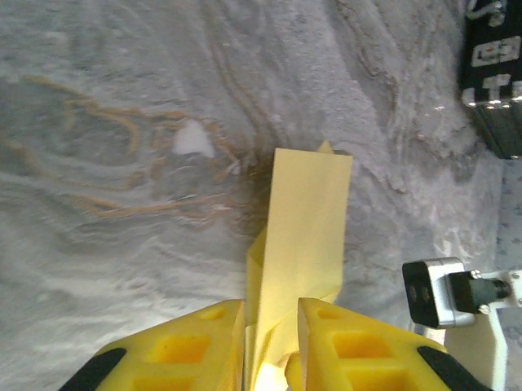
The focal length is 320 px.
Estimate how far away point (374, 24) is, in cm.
25.2
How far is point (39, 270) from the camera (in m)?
0.118
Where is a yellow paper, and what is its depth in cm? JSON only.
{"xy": [294, 262], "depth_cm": 19.8}
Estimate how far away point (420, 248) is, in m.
0.340
